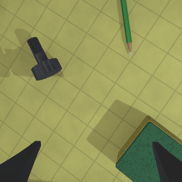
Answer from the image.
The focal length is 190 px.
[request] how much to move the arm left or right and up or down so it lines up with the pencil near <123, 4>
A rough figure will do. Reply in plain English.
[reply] Needs 3cm to the right and 12cm up to point at the pencil near <123, 4>.
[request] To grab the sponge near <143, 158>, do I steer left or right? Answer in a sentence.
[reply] The answer is right.
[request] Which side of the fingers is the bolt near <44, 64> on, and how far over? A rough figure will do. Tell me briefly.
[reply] About 7cm to the left.
